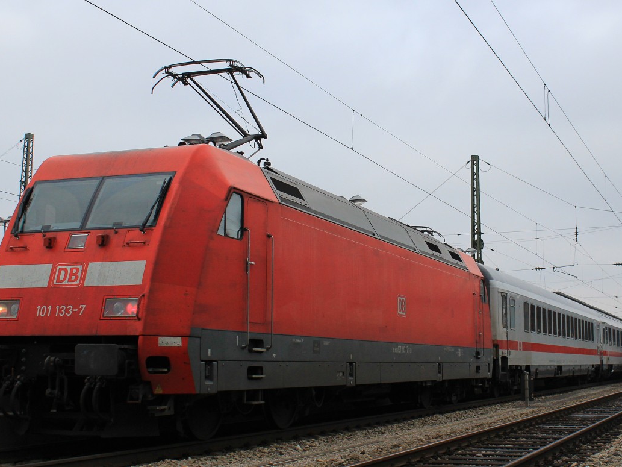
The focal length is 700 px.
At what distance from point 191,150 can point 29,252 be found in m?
2.33

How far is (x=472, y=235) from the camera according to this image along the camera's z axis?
1085 inches

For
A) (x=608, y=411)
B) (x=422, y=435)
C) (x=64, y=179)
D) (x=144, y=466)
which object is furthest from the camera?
(x=608, y=411)

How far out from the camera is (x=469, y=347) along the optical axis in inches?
658

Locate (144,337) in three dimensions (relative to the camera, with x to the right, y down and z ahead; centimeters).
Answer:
(-178, 111, 742)

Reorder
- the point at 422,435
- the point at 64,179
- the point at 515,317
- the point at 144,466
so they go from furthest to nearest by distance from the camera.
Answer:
the point at 515,317 → the point at 422,435 → the point at 64,179 → the point at 144,466

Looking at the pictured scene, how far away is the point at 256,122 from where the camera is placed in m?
10.3

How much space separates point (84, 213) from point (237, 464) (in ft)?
11.6

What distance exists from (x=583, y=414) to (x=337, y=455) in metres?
8.60

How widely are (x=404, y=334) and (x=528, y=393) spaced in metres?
6.65

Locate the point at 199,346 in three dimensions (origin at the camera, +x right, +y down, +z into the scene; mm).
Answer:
(-1257, 1270, 7844)

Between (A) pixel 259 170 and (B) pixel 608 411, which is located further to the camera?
(B) pixel 608 411

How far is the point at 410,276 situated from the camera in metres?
13.9

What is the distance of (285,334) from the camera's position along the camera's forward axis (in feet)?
31.2

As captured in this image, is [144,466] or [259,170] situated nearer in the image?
[144,466]

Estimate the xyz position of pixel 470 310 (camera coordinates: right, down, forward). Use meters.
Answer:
(3.90, 1.87, 17.13)

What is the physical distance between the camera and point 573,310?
28078mm

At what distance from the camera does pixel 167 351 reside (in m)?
7.54

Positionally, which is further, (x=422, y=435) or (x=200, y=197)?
(x=422, y=435)

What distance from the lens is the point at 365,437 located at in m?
10.8

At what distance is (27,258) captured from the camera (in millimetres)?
8376

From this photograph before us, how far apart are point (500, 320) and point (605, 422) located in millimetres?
6038

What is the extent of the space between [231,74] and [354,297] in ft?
13.5
